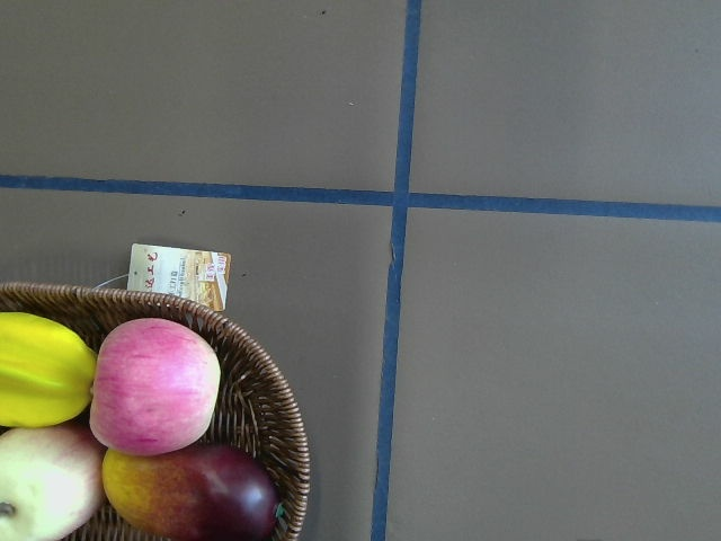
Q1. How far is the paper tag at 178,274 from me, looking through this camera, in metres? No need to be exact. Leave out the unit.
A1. 0.37

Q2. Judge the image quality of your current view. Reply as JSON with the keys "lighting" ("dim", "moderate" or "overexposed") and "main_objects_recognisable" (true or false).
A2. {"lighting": "moderate", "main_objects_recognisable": true}

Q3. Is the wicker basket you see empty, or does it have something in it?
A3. It has fruit in it

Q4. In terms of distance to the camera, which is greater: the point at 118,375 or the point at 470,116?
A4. point at 470,116

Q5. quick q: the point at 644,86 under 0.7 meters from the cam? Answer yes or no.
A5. Yes.

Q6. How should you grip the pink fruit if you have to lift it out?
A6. Close gently around its rounded sides and lift straight up so you don't dent it or knock the fruit beside it.

